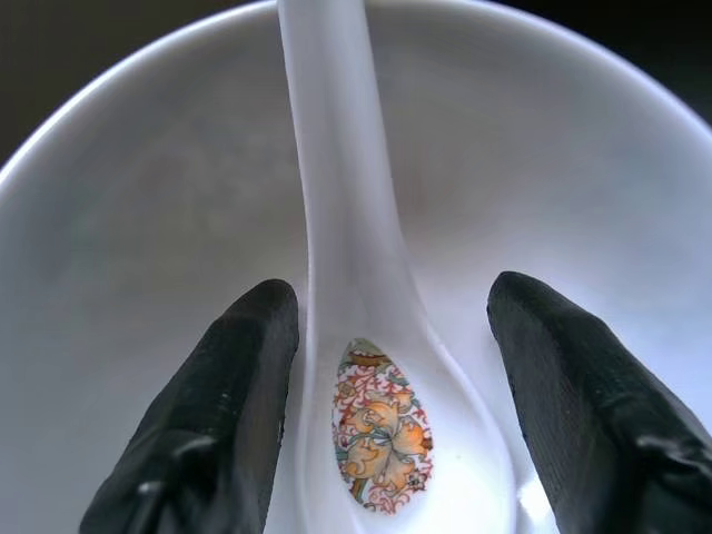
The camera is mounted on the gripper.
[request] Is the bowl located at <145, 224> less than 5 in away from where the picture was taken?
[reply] yes
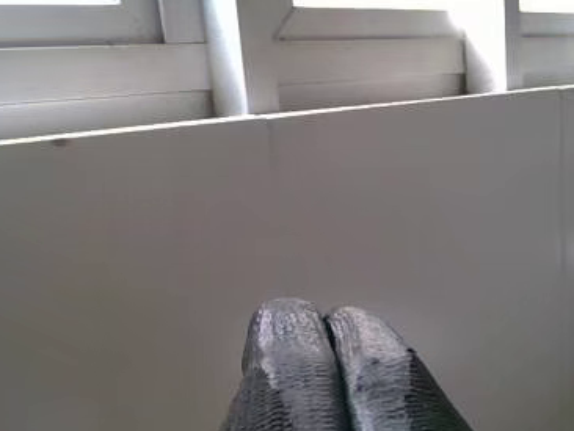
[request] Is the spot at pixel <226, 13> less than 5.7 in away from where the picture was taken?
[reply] no
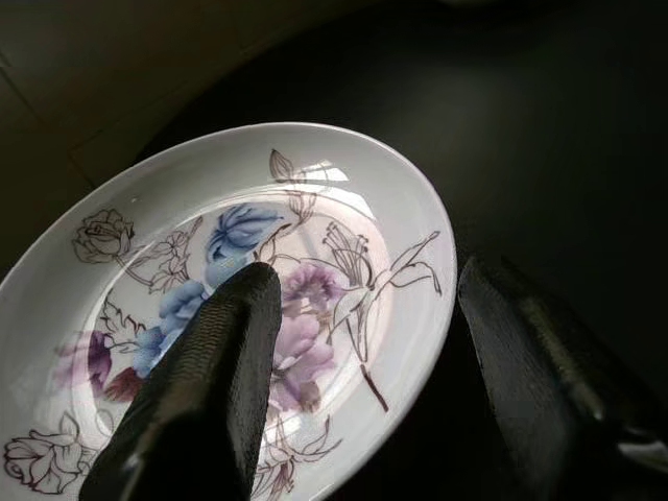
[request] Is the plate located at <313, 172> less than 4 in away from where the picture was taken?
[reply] no
